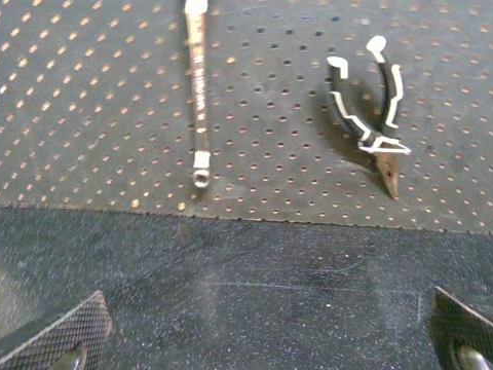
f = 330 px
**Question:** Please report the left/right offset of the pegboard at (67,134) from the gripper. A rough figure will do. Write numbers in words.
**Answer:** left twenty-two centimetres

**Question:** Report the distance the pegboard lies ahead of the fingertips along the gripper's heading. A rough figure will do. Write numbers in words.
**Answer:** twenty-five centimetres

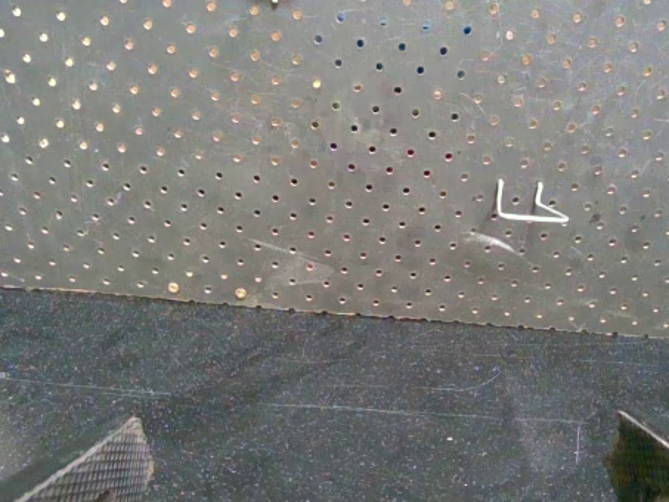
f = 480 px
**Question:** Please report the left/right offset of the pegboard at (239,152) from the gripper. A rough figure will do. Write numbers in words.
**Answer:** left ten centimetres

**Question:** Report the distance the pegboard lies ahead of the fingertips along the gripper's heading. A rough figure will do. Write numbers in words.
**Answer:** twenty-five centimetres

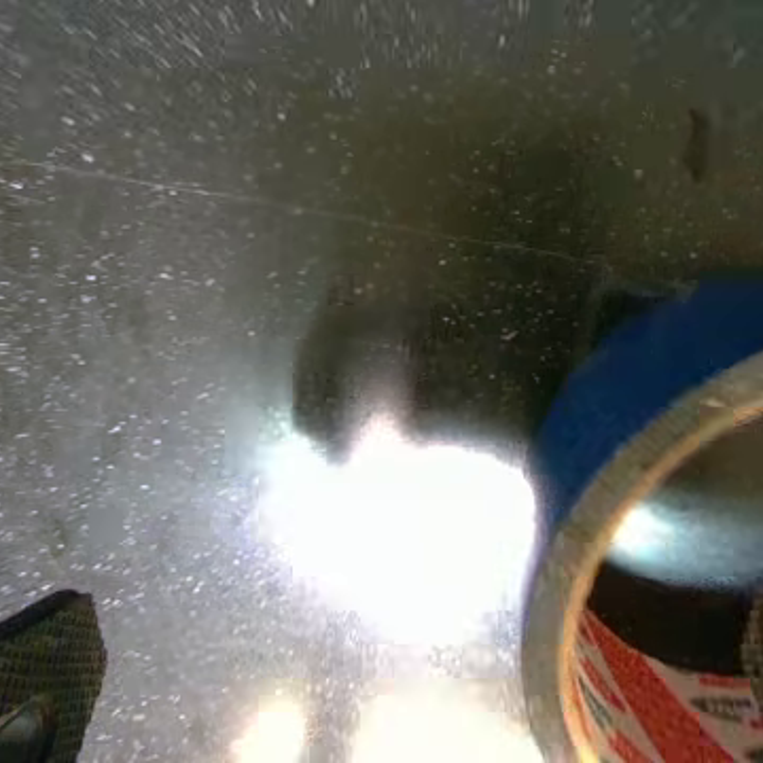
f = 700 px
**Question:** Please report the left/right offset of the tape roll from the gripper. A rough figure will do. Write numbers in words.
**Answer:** right three centimetres

